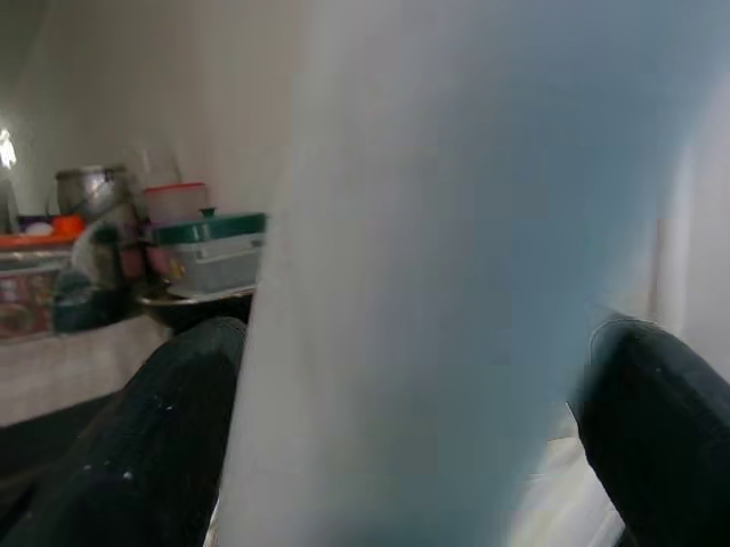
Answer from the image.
How far into the scene is point (630, 524), counting from the camera?
7.3 cm

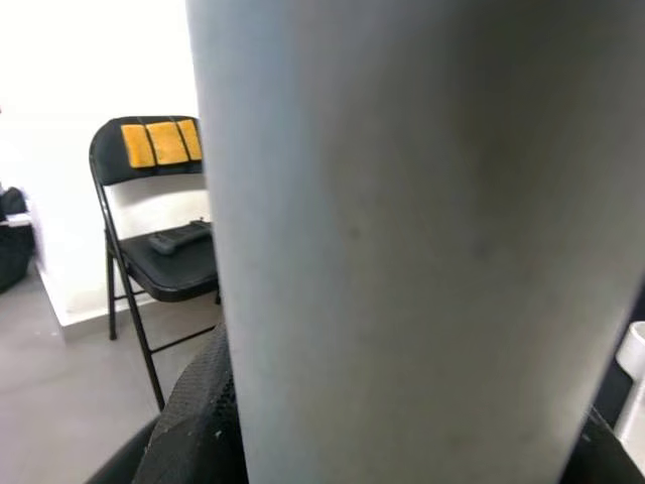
How far into the scene is the leg located at (403, 243), counting from the camera?
5.0 cm

